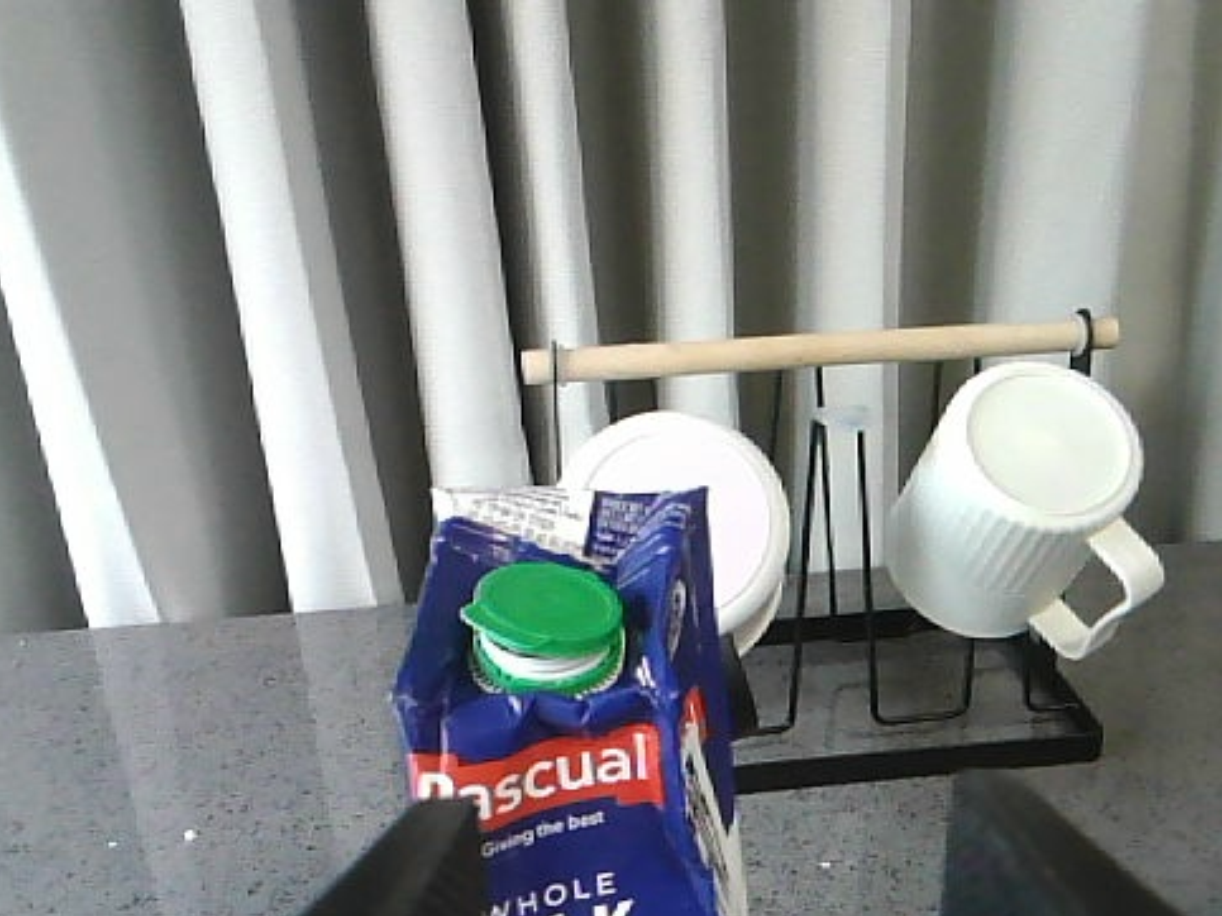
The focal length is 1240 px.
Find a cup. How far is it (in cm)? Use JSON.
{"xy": [1025, 479], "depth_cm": 44.9}
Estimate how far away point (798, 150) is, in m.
0.62
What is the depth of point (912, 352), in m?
0.50
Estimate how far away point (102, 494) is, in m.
0.64
